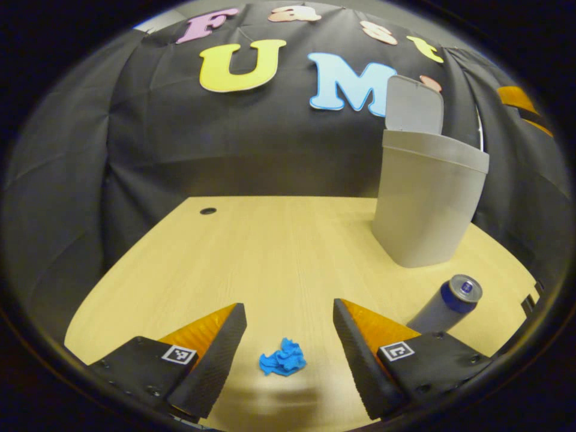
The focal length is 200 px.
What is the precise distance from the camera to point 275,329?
0.845 feet

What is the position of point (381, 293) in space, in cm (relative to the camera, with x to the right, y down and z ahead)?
(18.8, 17.4, 32.4)

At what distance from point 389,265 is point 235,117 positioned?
731 mm

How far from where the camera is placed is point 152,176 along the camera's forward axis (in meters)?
0.653

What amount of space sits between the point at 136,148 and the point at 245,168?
20.07 inches

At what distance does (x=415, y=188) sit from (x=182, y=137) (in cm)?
77.8

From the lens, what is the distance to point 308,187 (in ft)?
2.582

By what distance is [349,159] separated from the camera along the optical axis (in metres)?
0.727

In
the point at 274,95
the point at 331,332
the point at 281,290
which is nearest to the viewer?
the point at 331,332

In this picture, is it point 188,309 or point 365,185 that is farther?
point 365,185

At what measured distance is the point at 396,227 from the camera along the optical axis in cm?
40.8

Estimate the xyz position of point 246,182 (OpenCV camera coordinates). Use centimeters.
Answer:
(-16.6, -15.2, 74.3)

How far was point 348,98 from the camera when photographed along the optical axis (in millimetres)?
578

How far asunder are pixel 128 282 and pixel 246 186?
58.1 centimetres

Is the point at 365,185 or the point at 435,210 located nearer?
the point at 435,210

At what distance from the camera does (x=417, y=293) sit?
309 mm

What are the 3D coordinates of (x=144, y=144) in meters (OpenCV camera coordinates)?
(-0.590, -0.343, 0.578)

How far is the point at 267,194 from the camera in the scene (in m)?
0.784

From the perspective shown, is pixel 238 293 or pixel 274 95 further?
pixel 274 95

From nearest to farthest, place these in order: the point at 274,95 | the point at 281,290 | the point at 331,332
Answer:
the point at 331,332 → the point at 281,290 → the point at 274,95

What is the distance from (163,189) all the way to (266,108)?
0.562 m

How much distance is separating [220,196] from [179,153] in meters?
0.274

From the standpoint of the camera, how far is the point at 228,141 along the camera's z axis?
0.649 metres
